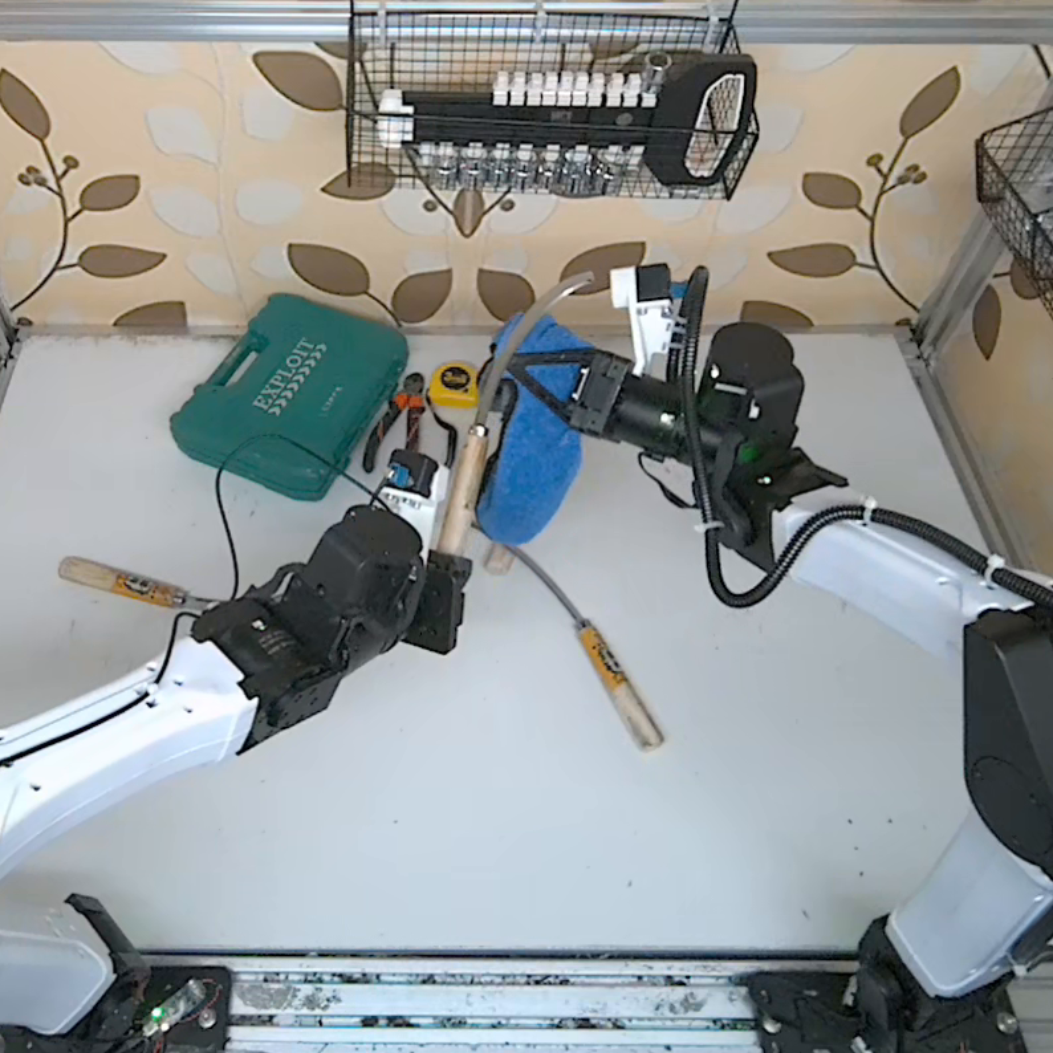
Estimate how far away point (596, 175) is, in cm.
89.7
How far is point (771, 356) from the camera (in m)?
0.69
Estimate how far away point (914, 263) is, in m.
1.18
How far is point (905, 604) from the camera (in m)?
0.57
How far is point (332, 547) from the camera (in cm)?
61.7
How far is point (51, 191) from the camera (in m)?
1.11
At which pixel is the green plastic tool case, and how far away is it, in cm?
(296, 403), 109.1 cm
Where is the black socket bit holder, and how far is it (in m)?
(684, 122), 0.853 m
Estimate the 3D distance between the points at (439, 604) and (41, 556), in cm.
51.0
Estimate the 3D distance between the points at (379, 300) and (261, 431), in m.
0.26
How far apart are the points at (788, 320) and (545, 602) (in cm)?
53.6
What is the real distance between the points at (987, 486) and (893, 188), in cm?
36.3
